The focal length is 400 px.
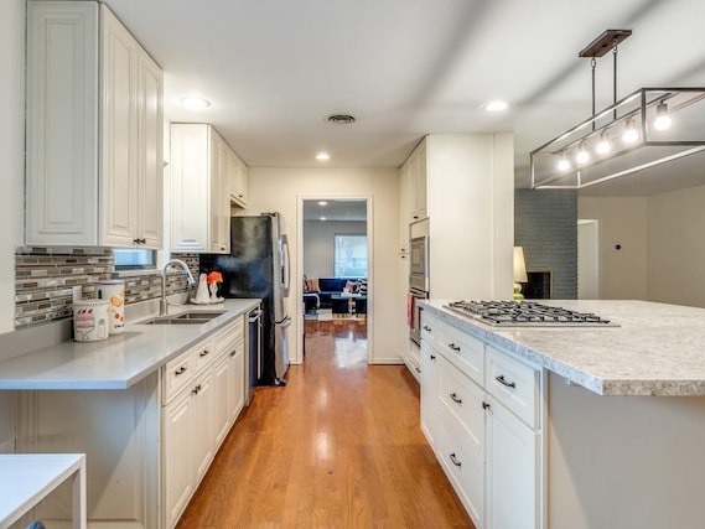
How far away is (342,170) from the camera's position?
15.4 ft

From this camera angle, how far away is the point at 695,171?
5393 millimetres

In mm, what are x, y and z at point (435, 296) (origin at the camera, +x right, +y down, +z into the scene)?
(724, 283, 3517)

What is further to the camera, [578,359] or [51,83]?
[51,83]

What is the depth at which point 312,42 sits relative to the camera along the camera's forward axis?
78.9 inches

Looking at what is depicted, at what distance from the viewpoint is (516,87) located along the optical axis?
101 inches

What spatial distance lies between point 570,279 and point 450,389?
194 inches

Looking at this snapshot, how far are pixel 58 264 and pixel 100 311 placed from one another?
0.28 m

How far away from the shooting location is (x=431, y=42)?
2.03m

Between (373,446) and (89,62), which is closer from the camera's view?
(89,62)

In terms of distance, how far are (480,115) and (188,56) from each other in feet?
6.84

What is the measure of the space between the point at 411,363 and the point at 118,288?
2879mm

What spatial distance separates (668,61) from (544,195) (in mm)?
4029

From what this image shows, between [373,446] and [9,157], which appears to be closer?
[9,157]

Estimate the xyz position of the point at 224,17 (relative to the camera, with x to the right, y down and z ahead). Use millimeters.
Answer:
(-588, -1131, 1787)

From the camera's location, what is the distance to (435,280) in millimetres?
3534

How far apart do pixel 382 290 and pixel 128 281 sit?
287 centimetres

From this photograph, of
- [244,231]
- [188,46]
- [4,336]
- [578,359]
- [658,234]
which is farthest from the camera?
[658,234]

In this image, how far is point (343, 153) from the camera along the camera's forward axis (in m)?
4.04

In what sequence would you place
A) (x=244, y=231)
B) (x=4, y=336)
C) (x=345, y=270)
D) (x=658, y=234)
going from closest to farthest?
(x=4, y=336) → (x=244, y=231) → (x=658, y=234) → (x=345, y=270)

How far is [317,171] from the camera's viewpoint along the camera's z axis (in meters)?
4.65

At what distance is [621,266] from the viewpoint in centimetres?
728

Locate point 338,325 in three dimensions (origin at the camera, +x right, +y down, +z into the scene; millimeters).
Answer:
(-272, 1154, 7507)
